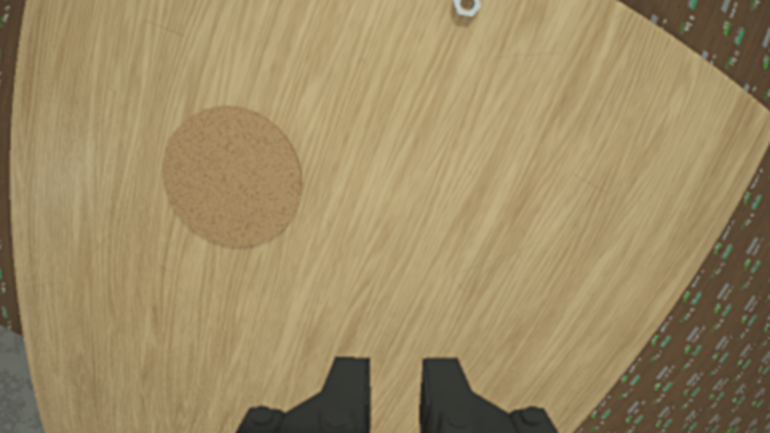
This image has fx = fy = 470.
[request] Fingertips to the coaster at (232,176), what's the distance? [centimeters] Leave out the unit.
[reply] 19.5
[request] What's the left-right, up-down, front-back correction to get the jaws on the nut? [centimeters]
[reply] 4.3 to the right, 9.1 up, 16.8 forward
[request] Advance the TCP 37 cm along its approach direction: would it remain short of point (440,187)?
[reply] No
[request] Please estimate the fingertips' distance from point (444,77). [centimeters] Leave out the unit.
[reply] 18.4
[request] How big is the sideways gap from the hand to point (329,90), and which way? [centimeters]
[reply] 3.4 to the left
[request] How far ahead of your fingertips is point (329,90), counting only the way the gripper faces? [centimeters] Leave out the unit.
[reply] 17.4
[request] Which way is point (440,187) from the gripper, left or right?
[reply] right
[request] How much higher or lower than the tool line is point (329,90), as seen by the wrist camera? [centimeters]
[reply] 4.2 up
